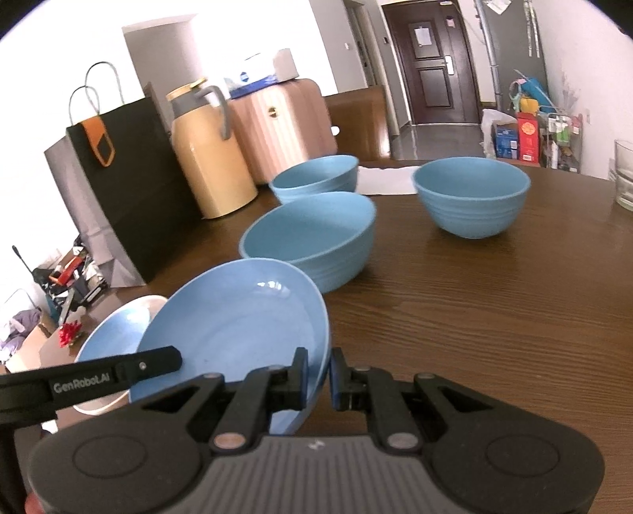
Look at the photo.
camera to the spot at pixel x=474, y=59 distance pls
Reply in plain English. The camera depth at the spot at pixel x=474, y=59 is 2959mm.
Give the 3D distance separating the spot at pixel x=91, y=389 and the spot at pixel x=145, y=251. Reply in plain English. distance from the spot at pixel x=91, y=389 to the spot at pixel x=145, y=251 is roughly 462mm
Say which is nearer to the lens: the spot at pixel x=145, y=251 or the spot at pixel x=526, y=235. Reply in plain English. Looking at the spot at pixel x=145, y=251 and the spot at pixel x=526, y=235, what sits nearer the lens is the spot at pixel x=526, y=235.
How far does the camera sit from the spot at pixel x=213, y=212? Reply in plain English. The range from the camera to the spot at pixel x=213, y=212 is 635mm.
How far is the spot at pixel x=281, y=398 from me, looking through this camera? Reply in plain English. From the viewpoint of this photo, the spot at pixel x=281, y=398 is 90mm away.
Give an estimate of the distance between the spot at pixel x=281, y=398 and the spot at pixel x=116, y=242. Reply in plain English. The distance separating the spot at pixel x=281, y=398 and the spot at pixel x=116, y=242 is roughly 502mm.
